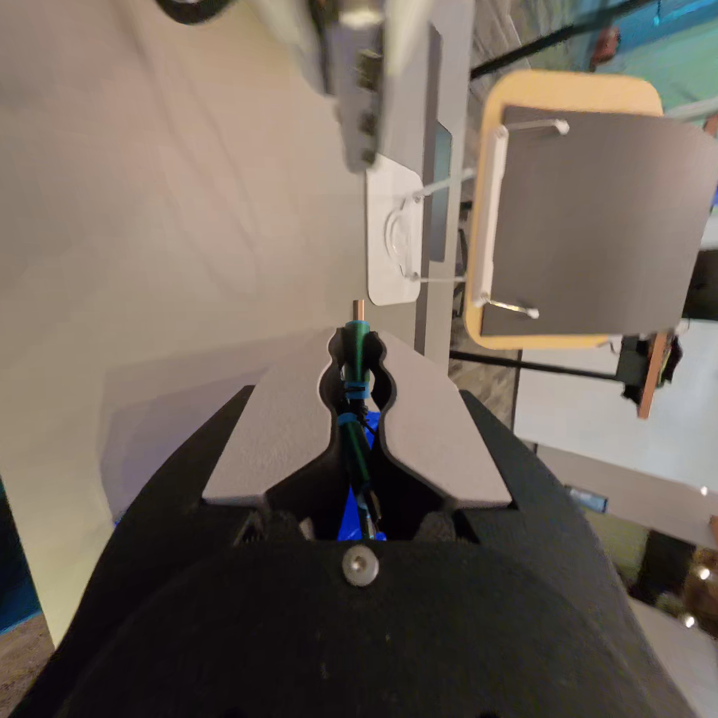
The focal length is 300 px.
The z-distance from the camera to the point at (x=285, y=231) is 0.36 metres.
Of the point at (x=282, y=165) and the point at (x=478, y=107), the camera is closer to the point at (x=282, y=165).
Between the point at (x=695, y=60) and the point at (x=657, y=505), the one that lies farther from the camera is the point at (x=657, y=505).
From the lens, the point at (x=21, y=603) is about 0.54 metres away.
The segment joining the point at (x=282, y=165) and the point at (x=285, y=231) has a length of 0.07 metres.
